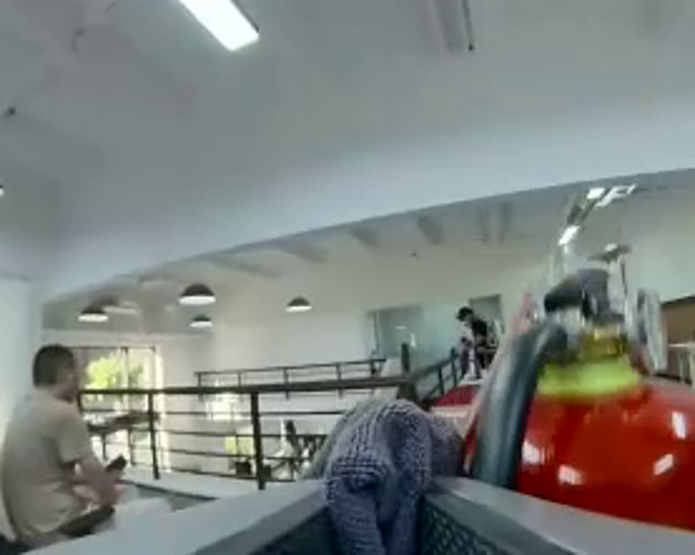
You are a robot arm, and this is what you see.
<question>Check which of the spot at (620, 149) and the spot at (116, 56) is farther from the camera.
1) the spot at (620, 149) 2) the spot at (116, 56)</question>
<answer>2)</answer>
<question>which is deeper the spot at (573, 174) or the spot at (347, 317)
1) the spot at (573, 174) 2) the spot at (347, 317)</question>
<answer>2)</answer>
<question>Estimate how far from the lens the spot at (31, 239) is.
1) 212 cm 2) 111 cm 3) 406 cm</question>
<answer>3)</answer>
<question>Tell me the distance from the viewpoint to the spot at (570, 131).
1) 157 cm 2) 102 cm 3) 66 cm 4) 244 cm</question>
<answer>4)</answer>
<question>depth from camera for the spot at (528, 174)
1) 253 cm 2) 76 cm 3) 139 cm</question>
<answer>1)</answer>
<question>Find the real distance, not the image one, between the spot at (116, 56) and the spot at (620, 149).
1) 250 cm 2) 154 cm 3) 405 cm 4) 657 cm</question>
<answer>3)</answer>
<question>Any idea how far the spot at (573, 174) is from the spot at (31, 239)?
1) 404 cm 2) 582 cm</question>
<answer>2)</answer>
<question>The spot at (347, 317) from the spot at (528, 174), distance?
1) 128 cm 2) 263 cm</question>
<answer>2)</answer>
